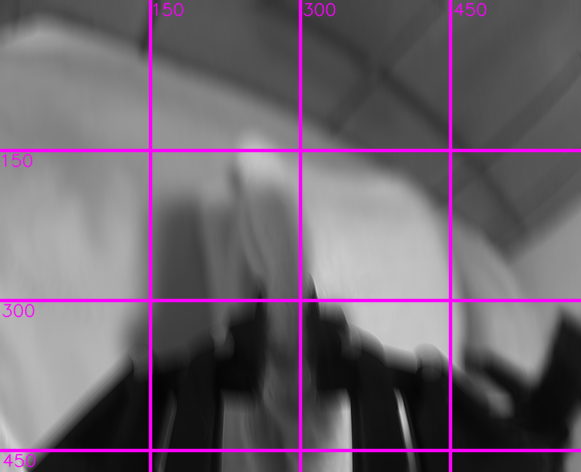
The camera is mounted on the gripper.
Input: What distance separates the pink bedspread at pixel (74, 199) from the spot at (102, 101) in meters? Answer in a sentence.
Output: They're about 0.143 meters apart.
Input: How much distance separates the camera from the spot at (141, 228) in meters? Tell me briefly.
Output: Estimated at 0.171 meters.
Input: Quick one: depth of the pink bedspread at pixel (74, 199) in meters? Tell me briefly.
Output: Around 0.149 meters.
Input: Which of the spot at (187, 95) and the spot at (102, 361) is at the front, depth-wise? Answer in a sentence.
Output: The nearer one is the spot at (102, 361).
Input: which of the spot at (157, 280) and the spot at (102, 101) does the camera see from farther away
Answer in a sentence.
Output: The spot at (102, 101) is further away.
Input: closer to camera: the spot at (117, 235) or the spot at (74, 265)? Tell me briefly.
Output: Looks like the spot at (74, 265).
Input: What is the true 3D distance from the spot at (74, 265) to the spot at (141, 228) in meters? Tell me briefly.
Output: Roughly 0.058 meters in a straight line.
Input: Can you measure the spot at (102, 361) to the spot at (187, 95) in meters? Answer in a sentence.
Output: The distance is about 0.326 meters.
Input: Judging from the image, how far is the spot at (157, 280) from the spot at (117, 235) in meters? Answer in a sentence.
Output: They're about 0.045 meters apart.
